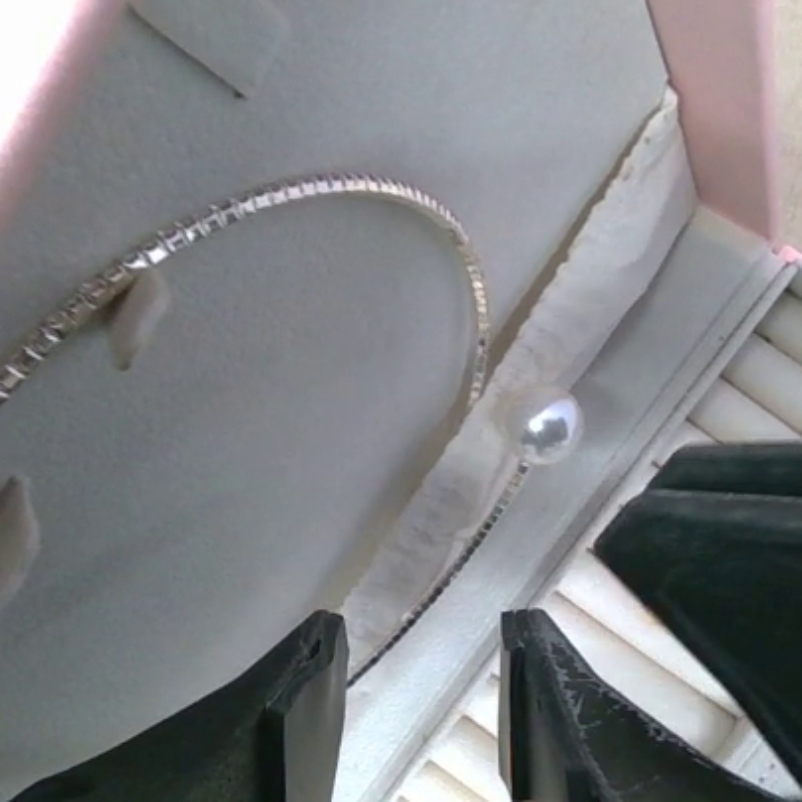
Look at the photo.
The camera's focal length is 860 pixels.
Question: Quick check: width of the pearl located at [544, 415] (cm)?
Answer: 1.8

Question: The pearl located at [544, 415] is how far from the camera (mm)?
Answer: 197

